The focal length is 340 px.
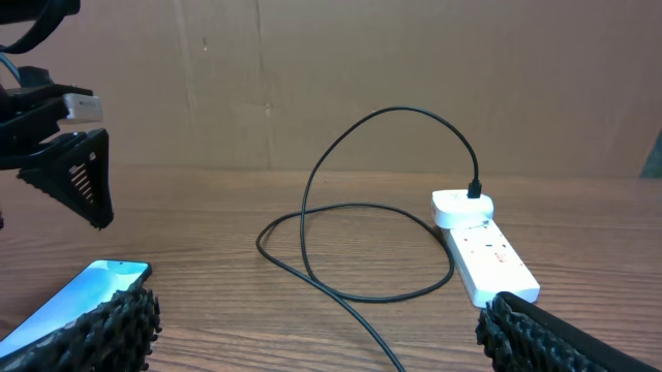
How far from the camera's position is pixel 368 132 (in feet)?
1.963

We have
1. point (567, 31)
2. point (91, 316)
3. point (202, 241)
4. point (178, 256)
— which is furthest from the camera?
point (567, 31)

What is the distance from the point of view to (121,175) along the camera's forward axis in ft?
2.114

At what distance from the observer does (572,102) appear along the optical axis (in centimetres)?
54.1

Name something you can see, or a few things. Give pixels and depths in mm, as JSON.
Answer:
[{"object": "cardboard wall", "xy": [361, 71], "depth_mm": 556}]

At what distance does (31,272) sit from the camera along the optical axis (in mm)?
391

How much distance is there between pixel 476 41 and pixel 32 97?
551 millimetres

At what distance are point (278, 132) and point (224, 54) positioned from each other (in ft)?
0.522

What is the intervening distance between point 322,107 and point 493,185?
32.1 cm

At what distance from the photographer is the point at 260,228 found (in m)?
0.461

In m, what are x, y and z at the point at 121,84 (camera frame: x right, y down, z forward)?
(-0.375, -0.182, 0.605)

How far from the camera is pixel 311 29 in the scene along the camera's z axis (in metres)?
0.536

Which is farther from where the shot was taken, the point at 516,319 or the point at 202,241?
the point at 202,241

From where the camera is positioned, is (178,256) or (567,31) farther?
(567,31)

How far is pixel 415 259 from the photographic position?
1.291 ft

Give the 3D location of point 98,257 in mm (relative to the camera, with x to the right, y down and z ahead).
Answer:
(-285, 92, 414)

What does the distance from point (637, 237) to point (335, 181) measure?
42.1 cm

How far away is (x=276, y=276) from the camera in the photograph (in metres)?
0.374
